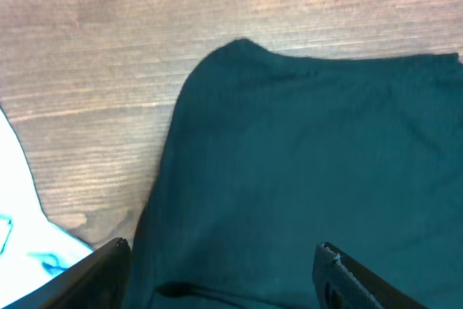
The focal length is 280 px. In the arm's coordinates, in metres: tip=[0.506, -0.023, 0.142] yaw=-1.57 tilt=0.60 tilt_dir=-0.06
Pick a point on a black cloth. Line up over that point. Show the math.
Black cloth: pixel (327, 150)
Spot straight below the gripper: (215, 220)
Gap right in the picture ≈ 0.098 m
Gap up in the picture ≈ 0.061 m
Picture right, in the arm's axes = (cos(yaw), sin(yaw)) = (cos(-1.57), sin(-1.57)) = (0.001, -1.000)
Picture up, in the arm's axes = (-sin(yaw), cos(yaw)) = (1.000, 0.001)
Move = gap right × picture right + gap up × picture up = 0.098 × (0.001, -1.000) + 0.061 × (1.000, 0.001) = (0.061, -0.098) m
Goal = tip + move = (0.506, -0.023) + (0.061, -0.098) = (0.567, -0.121) m
Length of the move = √(0.061² + (-0.098)²) = 0.115 m
Lined up before the move (within 0.02 m)? 0.115 ≥ 0.02, so no
